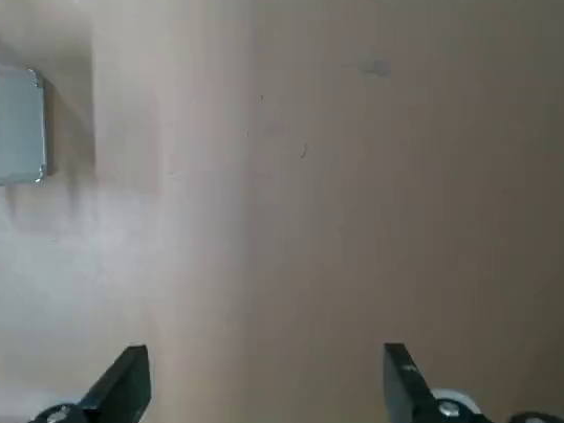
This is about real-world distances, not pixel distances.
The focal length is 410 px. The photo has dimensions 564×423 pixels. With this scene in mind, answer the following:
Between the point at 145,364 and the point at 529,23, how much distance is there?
0.60 metres

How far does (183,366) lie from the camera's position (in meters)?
0.67

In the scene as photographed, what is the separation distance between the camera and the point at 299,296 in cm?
62.2

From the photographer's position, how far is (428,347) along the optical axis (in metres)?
0.61

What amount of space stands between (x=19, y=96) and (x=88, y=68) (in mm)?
99

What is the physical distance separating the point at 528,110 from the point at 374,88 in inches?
8.25

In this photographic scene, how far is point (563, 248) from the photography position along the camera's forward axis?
0.56 metres

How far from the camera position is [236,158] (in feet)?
1.94

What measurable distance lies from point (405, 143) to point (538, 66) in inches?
7.80

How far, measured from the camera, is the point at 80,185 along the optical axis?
0.63 m

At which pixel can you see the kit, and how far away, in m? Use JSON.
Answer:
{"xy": [2, 126], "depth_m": 0.526}

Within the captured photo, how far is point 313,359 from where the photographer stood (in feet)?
2.10

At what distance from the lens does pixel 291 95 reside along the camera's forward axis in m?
0.57

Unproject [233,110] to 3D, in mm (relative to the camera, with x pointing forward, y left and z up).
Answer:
(579, 69, 145)

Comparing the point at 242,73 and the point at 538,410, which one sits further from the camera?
the point at 538,410

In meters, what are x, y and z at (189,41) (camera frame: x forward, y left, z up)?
(0.568, 0.130, 0.240)

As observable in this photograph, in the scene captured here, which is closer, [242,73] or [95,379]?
[242,73]

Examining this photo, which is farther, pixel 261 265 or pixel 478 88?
pixel 261 265
